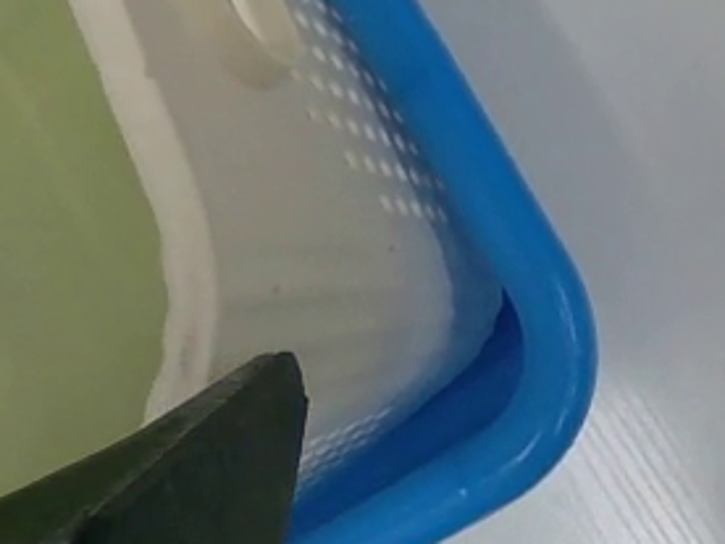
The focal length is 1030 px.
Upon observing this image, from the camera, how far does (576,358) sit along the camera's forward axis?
0.250 meters

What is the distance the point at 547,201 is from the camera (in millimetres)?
370

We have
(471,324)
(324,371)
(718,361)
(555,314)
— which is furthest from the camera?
(718,361)

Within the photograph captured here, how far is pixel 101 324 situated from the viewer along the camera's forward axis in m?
0.427

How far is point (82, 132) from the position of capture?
1.403 ft

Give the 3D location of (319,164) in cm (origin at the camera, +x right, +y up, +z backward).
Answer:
(-0.8, 2.3, -22.2)

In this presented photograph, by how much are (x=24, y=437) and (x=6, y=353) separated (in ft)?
0.113

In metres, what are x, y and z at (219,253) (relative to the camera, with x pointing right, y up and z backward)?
(-0.022, 0.003, -0.169)

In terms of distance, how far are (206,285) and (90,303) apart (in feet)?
0.901

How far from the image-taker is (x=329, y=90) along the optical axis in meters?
0.249

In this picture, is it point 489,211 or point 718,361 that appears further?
point 718,361

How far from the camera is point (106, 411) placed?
1.403 ft

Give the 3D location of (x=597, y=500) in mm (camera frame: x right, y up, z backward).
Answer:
(84, -82, -363)

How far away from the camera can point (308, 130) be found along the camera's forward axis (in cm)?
22.4

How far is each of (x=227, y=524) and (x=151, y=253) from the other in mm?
308

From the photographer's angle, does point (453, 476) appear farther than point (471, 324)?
No

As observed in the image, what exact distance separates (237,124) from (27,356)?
0.909 ft

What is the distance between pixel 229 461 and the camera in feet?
0.399

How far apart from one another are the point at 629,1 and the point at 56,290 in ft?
0.820

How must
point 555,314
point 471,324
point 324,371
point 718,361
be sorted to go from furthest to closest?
point 718,361
point 471,324
point 555,314
point 324,371

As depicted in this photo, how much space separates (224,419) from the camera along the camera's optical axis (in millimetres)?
121

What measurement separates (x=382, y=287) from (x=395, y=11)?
75mm
